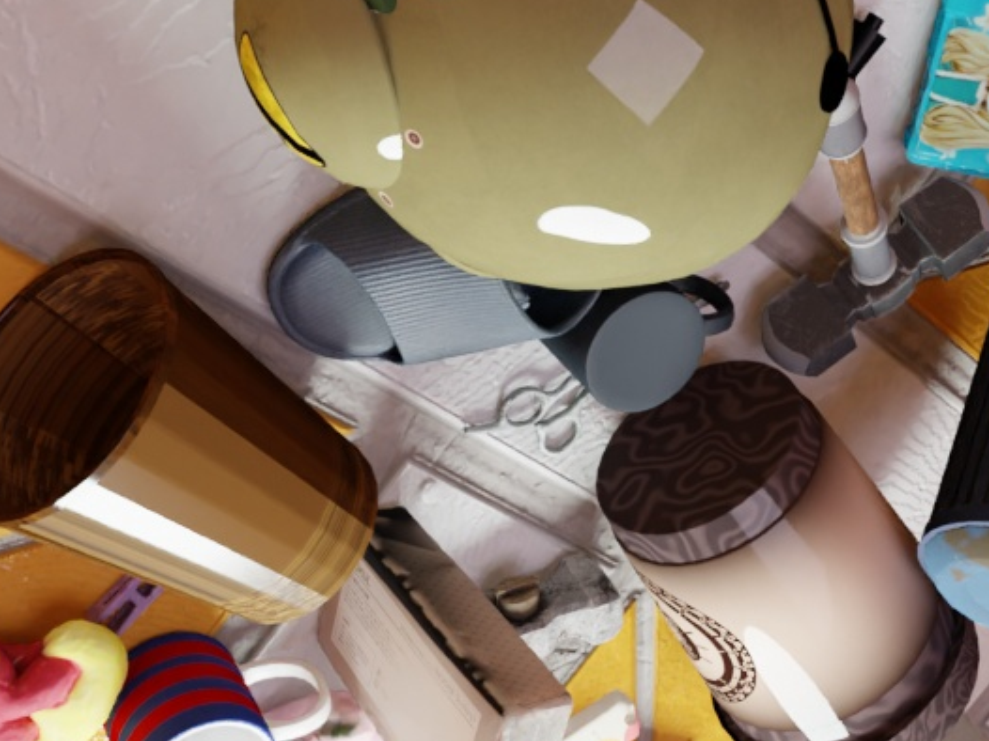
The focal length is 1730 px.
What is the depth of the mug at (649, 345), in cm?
92.3
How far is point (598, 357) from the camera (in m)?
0.959
